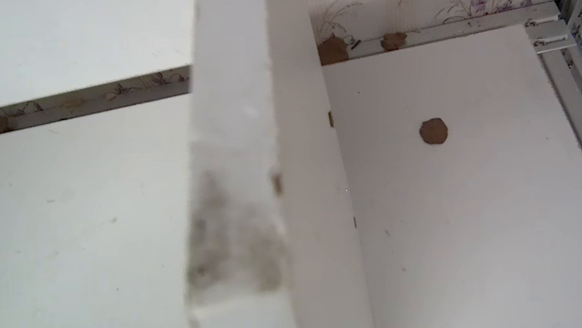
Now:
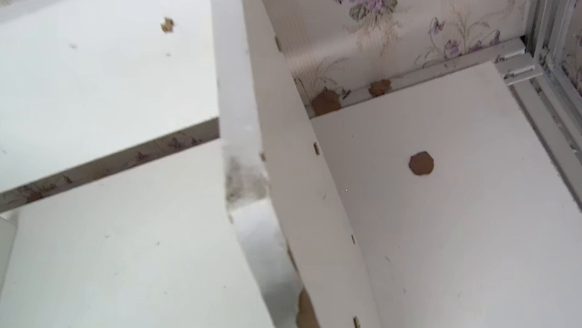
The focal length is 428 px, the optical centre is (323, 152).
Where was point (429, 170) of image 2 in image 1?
[441, 139]
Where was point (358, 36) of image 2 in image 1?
out of view
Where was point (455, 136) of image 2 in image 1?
[474, 105]
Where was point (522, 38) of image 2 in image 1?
[557, 2]
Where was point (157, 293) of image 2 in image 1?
[114, 284]
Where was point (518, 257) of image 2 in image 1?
[533, 248]
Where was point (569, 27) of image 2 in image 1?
out of view
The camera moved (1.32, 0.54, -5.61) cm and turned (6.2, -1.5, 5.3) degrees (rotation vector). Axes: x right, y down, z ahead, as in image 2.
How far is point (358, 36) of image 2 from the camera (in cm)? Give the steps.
Same point in image 1: out of view, so can't triangulate
Estimated depth ≈ 56.1 cm
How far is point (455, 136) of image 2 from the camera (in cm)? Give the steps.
Same point in image 1: (474, 105)
Lens distortion: small
With the camera's turn undone = (474, 105) rotated by (-6.2, 1.5, -5.3) degrees = (483, 137)
Disparity in x = 483 − 455 = 28 px
Pixels from centre = 483 − 323 = 160 px
Depth = (focal length × move right − pixels from centre × move ahead) ÷ disparity = (428 × 1.32 − 160 × (-5.61)) ÷ 28 = (564.96 − (-897.6)) ÷ 28 = 1462.56 ÷ 28 = 52.2 cm
